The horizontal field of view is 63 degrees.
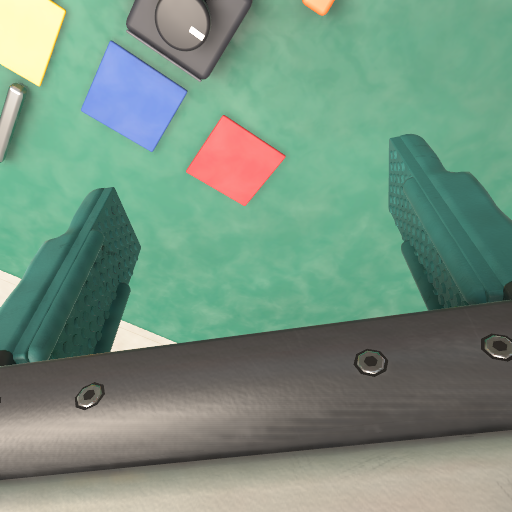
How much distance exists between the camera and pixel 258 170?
0.578 m

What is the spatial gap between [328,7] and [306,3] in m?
0.023

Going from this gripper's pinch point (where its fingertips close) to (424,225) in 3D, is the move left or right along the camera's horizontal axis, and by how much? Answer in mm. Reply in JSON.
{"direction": "right", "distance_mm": 42}

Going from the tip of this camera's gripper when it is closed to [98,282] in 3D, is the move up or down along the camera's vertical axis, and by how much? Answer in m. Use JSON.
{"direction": "down", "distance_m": 0.029}

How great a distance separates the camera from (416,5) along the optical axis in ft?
1.471

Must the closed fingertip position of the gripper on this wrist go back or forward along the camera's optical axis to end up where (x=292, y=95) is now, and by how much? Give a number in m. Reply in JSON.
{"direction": "forward", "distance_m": 0.362}

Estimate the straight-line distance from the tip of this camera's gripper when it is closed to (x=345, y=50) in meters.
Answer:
0.404

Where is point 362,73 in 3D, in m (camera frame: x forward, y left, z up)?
(0.495, -0.125, 0.215)

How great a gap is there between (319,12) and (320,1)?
0.40 inches

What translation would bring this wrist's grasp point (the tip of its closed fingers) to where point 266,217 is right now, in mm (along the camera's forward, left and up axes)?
(484, -17, 37)

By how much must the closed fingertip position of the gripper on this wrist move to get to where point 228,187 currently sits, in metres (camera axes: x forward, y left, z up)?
(0.445, 0.038, 0.076)

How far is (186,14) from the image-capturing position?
0.399 m

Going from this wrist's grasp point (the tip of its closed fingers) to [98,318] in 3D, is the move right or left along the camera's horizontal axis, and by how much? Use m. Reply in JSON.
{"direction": "left", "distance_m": 0.045}

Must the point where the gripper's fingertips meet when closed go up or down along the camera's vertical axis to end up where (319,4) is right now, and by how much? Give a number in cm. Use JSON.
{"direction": "up", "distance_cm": 23.2}

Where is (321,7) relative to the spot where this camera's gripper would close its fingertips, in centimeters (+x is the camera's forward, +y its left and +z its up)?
(27.3, -6.7, 23.0)

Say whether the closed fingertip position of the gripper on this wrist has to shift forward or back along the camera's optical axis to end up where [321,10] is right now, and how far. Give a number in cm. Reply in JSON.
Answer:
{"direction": "forward", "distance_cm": 27.5}

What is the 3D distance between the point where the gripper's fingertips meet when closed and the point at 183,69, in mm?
367

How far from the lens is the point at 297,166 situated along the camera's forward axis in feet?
1.896

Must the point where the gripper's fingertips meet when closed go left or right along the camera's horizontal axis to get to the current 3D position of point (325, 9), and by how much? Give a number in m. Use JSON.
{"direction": "right", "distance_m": 0.071}
